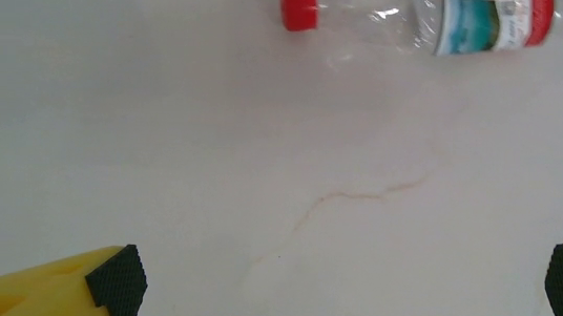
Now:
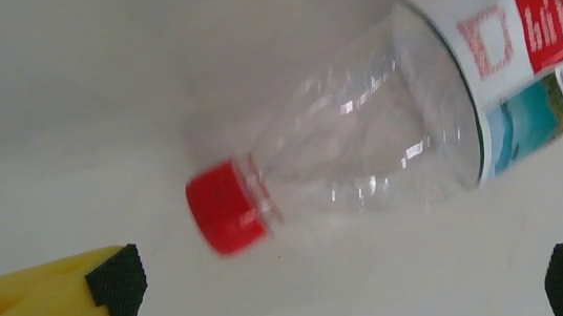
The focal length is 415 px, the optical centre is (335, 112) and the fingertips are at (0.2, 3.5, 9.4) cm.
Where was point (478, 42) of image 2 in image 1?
out of view
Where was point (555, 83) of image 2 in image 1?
[494, 7]
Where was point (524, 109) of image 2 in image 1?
[474, 14]
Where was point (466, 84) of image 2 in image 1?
out of view
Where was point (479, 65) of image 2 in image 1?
out of view
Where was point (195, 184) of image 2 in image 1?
out of view
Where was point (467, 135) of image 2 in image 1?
[435, 5]
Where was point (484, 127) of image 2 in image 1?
[447, 4]
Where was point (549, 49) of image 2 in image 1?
out of view
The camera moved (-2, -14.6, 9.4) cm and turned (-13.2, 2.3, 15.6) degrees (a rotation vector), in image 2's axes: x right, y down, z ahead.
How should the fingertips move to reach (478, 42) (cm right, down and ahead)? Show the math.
Same point in image 1: out of view, so can't triangulate
Estimated depth ≈ 14.6 cm
Right of the camera = (x − centre x) × depth ÷ focal length = (478 − 335) × 14.6 ÷ 415 = 5.0 cm
Down from the camera = (y − centre y) × depth ÷ focal length = (42 − 112) × 14.6 ÷ 415 = -2.5 cm
Offset = (right, down, depth) − fingertips = (5.0, -2.5, 14.6) − (0.2, 3.5, 9.4) = (4.8, -6.0, 5.2) cm
Between the fingers? no
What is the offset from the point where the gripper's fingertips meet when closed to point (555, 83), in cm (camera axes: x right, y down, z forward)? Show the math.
Same point in image 1: (494, 7)
Lens distortion: small
With the camera's turn undone = (494, 7) rotated by (13.2, -2.3, -15.6) degrees = (440, -142)
Shift in y = -142 − 83 = -225 px
Pixels from centre = -142 − 112 = -254 px
Depth = (focal length × move down − pixels from centre × move ahead) ÷ shift = (415 × (-14.6) − (-254) × 9.4) ÷ (-225) = (-6059 − (-2387.6)) ÷ (-225) = -3671.4 ÷ (-225) = 16.3 cm
Right of the camera = (x − centre x) × depth ÷ focal length = (555 − 335) × 16.3 ÷ 415 = 8.6 cm
Down from the camera = (y − centre y) × depth ÷ focal length = (83 − 112) × 16.3 ÷ 415 = -1.1 cm
Offset = (right, down, depth) − fingertips = (8.6, -1.1, 16.3) − (0.2, 3.5, 9.4) = (8.4, -4.6, 6.9) cm
Between the fingers? no
